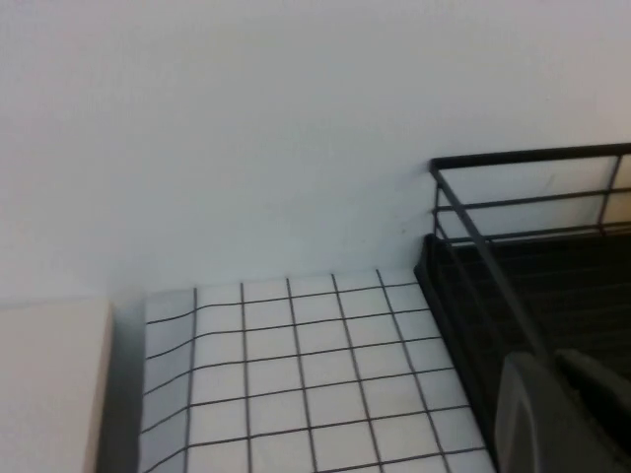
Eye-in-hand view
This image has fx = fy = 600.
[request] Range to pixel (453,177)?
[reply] 607mm
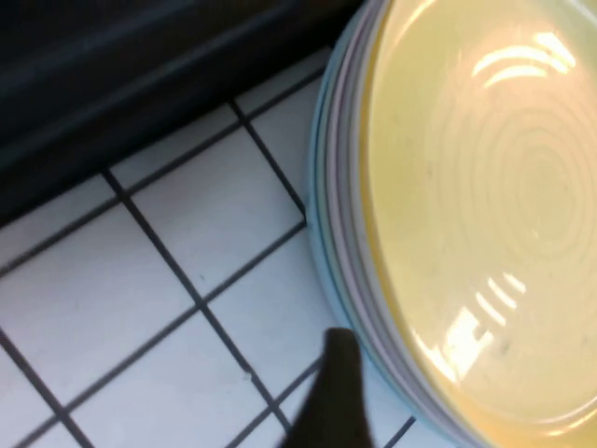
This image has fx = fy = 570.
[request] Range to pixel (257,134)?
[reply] 242mm
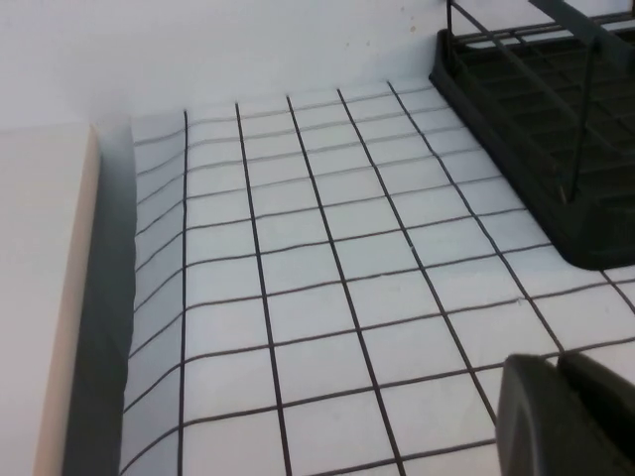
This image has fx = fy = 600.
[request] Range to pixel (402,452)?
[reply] 289mm
